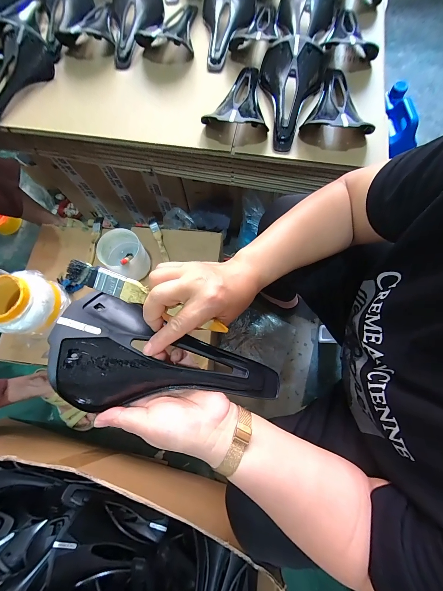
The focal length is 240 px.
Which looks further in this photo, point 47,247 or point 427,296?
point 47,247

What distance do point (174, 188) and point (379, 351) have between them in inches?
27.23

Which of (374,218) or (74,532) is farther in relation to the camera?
(74,532)

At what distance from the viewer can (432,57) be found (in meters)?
1.169

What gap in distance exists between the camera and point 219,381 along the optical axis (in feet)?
0.890

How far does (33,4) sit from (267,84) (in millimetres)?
612

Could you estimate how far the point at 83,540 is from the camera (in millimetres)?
480

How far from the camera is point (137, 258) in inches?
20.81

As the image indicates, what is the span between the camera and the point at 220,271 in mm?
271

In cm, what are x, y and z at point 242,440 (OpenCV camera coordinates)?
(2.0, 13.9, 23.4)

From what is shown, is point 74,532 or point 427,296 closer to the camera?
point 427,296

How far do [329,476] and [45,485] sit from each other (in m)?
0.670

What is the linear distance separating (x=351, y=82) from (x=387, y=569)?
0.796 metres

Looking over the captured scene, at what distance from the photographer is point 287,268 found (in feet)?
1.025

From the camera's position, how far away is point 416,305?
245mm

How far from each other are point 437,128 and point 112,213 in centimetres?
137.7

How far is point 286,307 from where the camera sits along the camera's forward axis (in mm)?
757

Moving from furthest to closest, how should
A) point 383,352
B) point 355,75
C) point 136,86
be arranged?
point 136,86
point 355,75
point 383,352

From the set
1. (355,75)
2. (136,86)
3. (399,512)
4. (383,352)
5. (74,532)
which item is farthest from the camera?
(136,86)

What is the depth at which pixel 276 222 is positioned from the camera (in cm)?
32.5

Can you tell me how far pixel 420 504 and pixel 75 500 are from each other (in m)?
0.654

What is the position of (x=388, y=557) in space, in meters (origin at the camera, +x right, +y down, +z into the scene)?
(0.139, 0.219, 0.204)

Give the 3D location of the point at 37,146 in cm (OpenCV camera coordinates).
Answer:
(-44.1, -35.7, 58.3)
